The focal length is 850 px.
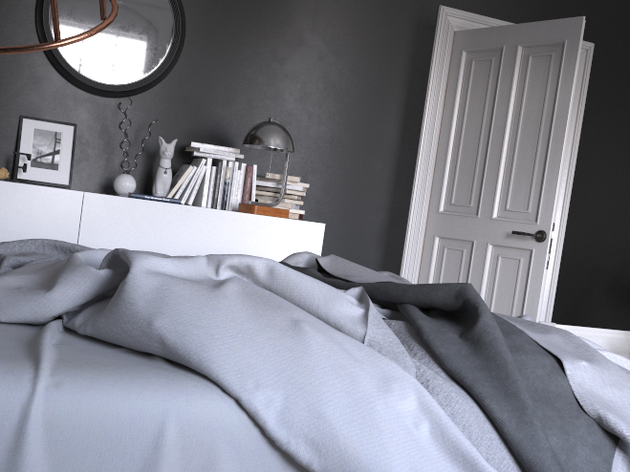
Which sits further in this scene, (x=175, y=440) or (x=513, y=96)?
(x=513, y=96)

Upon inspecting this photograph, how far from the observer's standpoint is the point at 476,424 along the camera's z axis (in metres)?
1.83

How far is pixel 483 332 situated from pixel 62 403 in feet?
3.23

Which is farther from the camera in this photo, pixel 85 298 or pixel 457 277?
pixel 457 277

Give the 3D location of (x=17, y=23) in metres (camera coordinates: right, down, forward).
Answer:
(-1.78, -1.28, 5.04)

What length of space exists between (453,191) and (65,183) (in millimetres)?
2690

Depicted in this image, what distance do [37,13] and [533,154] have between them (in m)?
3.23

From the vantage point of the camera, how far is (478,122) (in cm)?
599

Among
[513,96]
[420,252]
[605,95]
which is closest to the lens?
[513,96]

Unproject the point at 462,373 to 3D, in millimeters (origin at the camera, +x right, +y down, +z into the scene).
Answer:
(330, 308, 1911)

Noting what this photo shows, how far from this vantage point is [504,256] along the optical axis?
5.69 m

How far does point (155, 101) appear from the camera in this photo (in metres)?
5.40

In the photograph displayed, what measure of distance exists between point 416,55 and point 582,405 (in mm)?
4489

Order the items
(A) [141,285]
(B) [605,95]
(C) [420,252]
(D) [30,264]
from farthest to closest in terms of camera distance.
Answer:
1. (B) [605,95]
2. (C) [420,252]
3. (D) [30,264]
4. (A) [141,285]

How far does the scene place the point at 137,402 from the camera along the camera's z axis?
1.60 m

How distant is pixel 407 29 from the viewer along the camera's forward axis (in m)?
6.07

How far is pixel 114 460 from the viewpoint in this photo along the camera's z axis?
158 cm

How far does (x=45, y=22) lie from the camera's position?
505 centimetres

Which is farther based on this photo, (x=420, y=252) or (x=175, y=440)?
(x=420, y=252)

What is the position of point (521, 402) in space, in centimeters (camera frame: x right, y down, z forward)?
(45, 36, 185)

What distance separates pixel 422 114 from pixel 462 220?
0.83 meters

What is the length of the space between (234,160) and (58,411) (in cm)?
382

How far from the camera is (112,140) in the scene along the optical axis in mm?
5315
